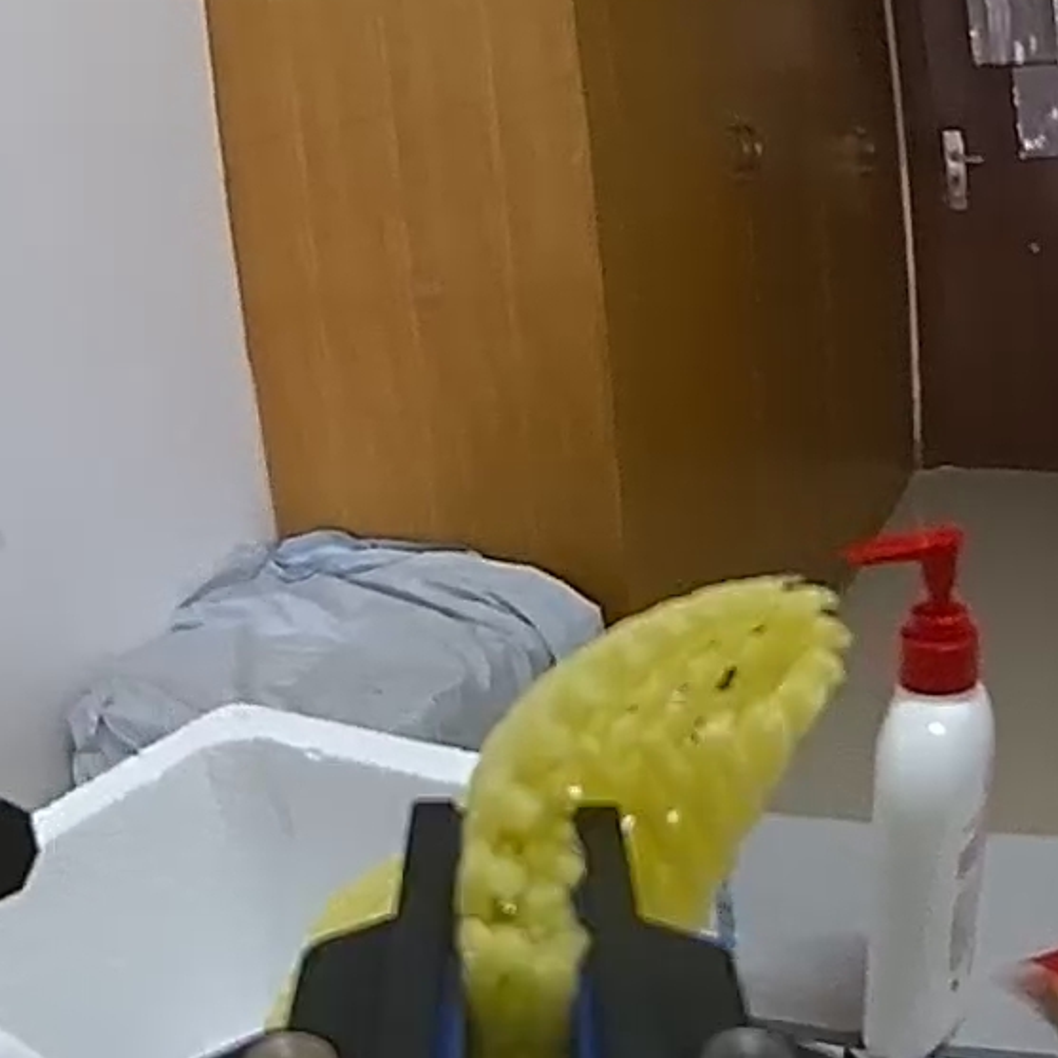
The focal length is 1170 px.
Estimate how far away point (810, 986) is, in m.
0.443
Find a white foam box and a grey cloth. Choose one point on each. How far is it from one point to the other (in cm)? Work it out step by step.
White foam box: at (154, 935), depth ≈ 33.9 cm
Grey cloth: at (344, 625), depth ≈ 151.9 cm
Offset across the image ≈ 10.6 cm
Depth offset = 151.9 - 33.9 = 118.0 cm
Straight-line distance = √(offset across the image² + depth offset²) = √(10.6² + 118.0²) = 118.5 cm
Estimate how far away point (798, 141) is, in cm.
235.2
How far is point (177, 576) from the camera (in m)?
1.643
